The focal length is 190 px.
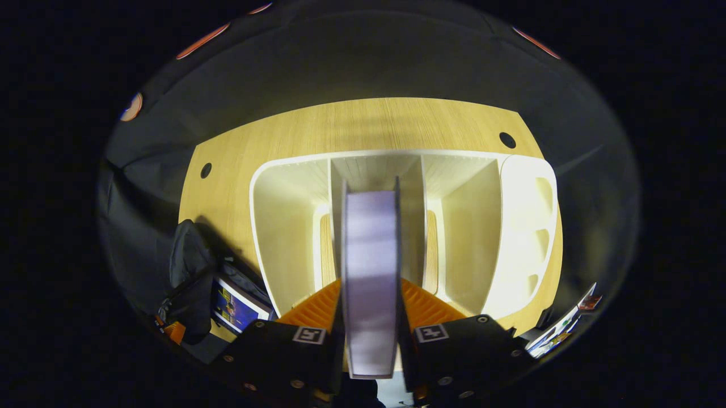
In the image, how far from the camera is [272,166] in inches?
6.36

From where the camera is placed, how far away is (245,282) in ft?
0.924

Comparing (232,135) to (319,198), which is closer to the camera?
(319,198)

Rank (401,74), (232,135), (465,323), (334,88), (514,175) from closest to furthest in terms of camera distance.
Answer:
(465,323) < (514,175) < (401,74) < (334,88) < (232,135)

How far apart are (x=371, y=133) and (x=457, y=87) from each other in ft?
0.830

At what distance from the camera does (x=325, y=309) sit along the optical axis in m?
0.099

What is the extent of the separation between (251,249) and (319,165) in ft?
0.955

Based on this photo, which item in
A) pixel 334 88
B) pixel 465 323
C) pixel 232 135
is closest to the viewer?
pixel 465 323

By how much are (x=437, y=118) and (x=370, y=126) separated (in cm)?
16.1

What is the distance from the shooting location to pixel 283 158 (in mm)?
363

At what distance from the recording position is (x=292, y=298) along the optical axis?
0.718ft

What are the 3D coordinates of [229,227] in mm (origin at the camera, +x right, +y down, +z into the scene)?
(-321, 50, 343)

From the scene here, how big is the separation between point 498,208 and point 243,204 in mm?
464

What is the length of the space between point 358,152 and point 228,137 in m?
0.509

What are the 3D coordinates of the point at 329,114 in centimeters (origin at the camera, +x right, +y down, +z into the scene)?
(-8.5, -25.6, 37.5)

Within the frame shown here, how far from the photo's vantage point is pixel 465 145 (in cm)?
33.7

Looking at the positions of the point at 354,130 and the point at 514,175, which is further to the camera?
the point at 354,130

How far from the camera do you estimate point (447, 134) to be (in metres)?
0.345

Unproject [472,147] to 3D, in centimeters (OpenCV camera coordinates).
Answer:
(24.3, -15.7, 33.5)

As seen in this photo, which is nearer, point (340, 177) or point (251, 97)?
point (340, 177)

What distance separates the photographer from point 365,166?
18.2 cm

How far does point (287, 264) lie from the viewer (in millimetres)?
226

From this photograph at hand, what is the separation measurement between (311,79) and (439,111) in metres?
0.307
